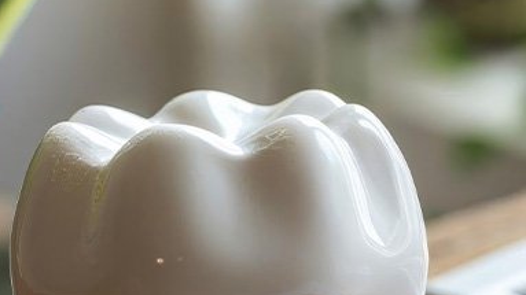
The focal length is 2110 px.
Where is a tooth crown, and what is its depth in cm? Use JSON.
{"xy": [214, 244], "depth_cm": 48.6}
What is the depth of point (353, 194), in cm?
50.2
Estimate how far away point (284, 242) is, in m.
0.489
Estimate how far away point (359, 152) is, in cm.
51.6
